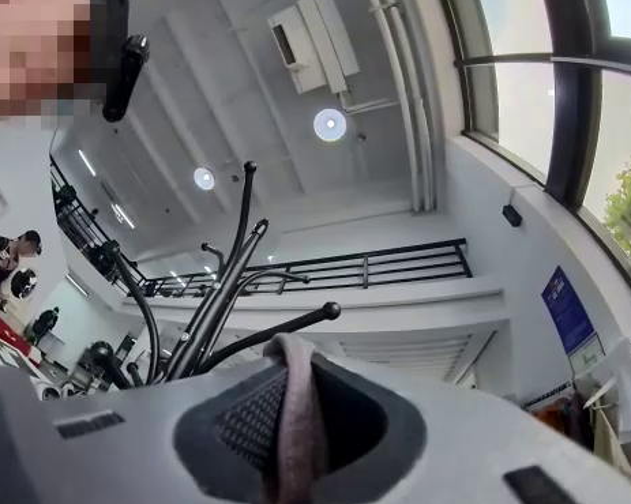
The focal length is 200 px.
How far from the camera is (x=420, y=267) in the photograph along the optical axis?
98.28 inches

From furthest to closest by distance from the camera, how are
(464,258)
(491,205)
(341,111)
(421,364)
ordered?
(341,111) > (421,364) > (464,258) > (491,205)

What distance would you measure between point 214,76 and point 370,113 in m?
3.399

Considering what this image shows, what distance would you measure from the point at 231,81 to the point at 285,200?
3102 millimetres

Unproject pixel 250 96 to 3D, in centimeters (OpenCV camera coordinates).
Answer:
(-135.0, -330.6, 363.2)

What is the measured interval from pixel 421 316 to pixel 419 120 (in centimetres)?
258.3

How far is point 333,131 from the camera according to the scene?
3.032 m

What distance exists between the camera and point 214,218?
620.8 centimetres

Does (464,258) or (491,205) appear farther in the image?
(464,258)

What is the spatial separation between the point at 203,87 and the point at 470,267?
6.054 metres

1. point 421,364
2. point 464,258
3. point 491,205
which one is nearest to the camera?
point 491,205

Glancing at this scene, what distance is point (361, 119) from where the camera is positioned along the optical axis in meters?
3.441

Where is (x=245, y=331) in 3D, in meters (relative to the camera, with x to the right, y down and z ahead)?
(-0.920, 1.067, 2.565)

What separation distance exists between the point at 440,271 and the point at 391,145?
2.662m

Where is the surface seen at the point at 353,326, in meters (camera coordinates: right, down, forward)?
(0.396, 0.763, 2.046)

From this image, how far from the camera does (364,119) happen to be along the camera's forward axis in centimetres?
343.3

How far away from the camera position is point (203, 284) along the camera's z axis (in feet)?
13.872

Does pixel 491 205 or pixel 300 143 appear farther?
pixel 300 143

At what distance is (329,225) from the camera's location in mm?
4168

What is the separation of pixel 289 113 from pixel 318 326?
3.960 metres

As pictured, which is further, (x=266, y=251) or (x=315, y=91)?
(x=266, y=251)

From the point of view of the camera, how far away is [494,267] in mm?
1731

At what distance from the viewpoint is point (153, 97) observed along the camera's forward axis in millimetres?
3659
